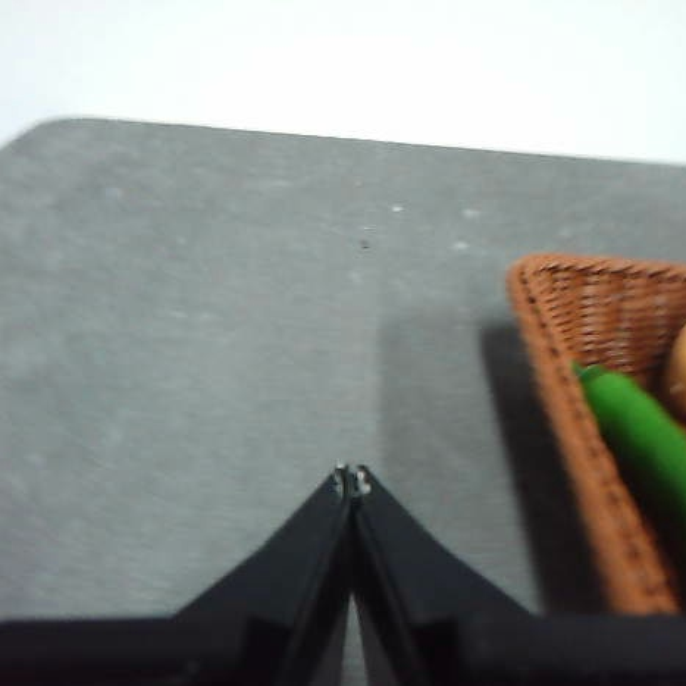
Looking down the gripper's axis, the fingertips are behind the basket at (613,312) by 23.8 centimetres.
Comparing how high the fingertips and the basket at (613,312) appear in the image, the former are lower.
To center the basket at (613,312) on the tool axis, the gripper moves 14.4 centimetres right and 3.6 centimetres down.
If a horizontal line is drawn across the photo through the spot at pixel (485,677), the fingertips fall above it.
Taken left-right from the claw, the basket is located 14.4 centimetres right.
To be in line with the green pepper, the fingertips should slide 12.5 centimetres right.
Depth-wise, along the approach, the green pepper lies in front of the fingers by 11.5 centimetres.
